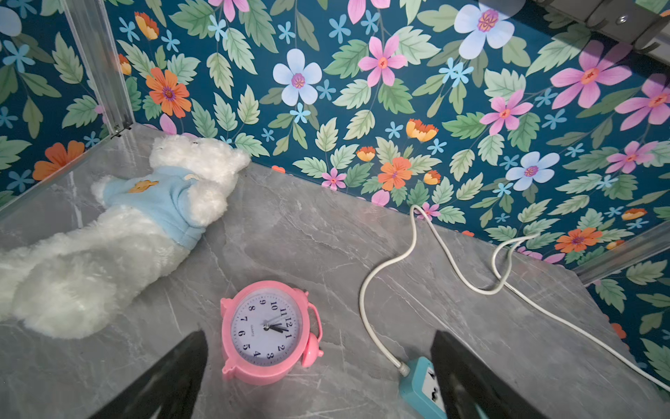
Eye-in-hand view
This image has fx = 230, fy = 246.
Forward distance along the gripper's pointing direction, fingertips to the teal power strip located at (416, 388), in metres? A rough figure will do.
Around 0.11m forward.
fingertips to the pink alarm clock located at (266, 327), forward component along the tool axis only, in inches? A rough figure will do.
5in or so.
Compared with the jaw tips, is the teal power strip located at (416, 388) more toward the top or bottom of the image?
The teal power strip located at (416, 388) is closer to the bottom edge than the jaw tips.
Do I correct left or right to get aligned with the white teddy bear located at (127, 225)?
It's left for the white teddy bear located at (127, 225).
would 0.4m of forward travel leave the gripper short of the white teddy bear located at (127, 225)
No
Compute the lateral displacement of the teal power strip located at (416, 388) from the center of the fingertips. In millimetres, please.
118mm to the right to line up with the teal power strip located at (416, 388).
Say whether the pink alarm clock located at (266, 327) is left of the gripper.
Yes
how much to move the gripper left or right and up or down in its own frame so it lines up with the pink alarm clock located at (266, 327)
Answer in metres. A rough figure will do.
The sideways and vertical offset from the gripper's axis to the pink alarm clock located at (266, 327) is 0.07m to the left and 0.15m down.
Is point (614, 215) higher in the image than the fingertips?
Yes.
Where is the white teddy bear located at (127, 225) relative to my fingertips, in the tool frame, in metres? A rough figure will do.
In the gripper frame, the offset from the fingertips to the white teddy bear located at (127, 225) is 0.21m to the left, 0.04m down and 0.16m forward.
